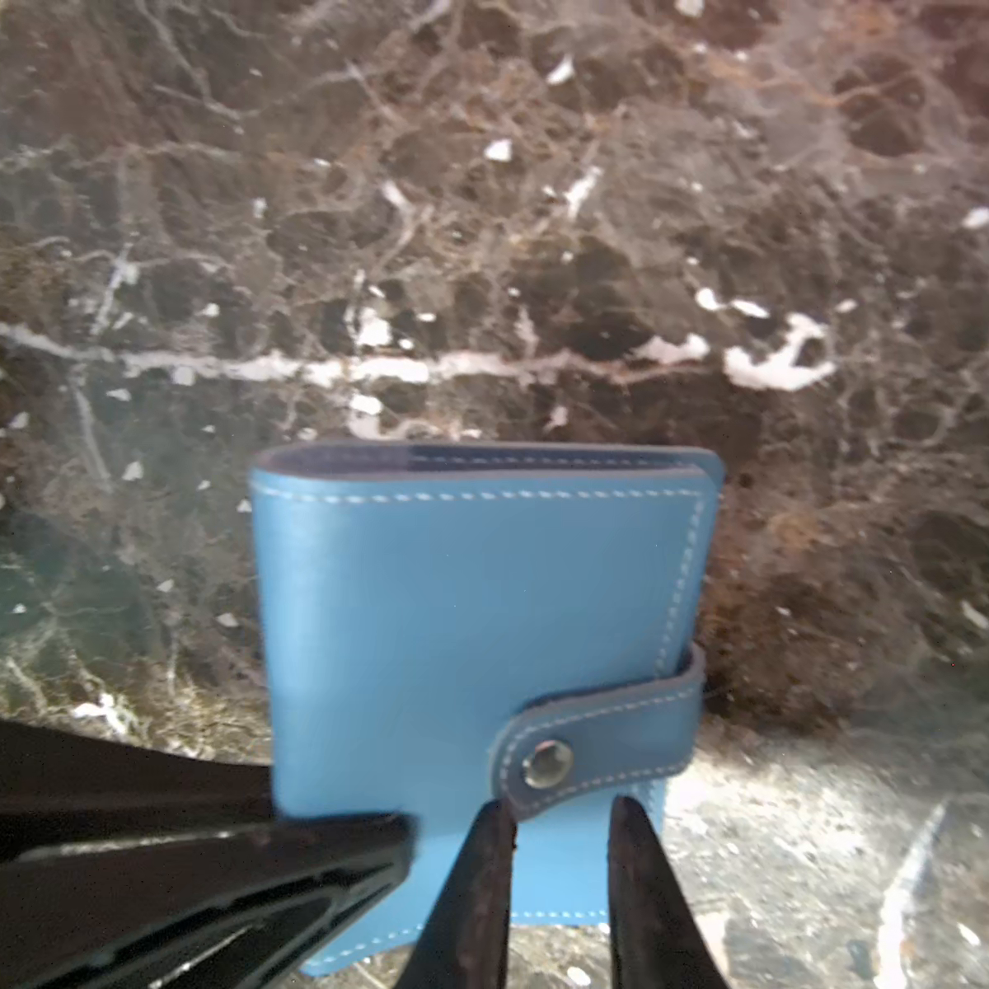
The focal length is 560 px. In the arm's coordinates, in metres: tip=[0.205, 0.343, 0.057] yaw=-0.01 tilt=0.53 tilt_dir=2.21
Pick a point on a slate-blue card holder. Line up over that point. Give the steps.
Slate-blue card holder: pixel (455, 600)
Where the gripper would land: (563, 806)
Gap right in the picture ≈ -0.012 m
Gap up in the picture ≈ 0.038 m
Picture right, in the arm's axes = (cos(yaw), sin(yaw)) = (cos(-0.01), sin(-0.01)) = (1.000, -0.010)
Picture up, in the arm's axes = (-sin(yaw), cos(yaw)) = (0.010, 1.000)
Move = gap right × picture right + gap up × picture up = -0.012 × (1.000, -0.010) + 0.038 × (0.010, 1.000) = (-0.012, 0.038) m
Goal = tip + move = (0.205, 0.343) + (-0.012, 0.038) = (0.193, 0.381) m
Length of the move = √((-0.012)² + 0.038²) = 0.040 m
Lined up already (within 0.02 m)? 0.040 ≥ 0.02, so no
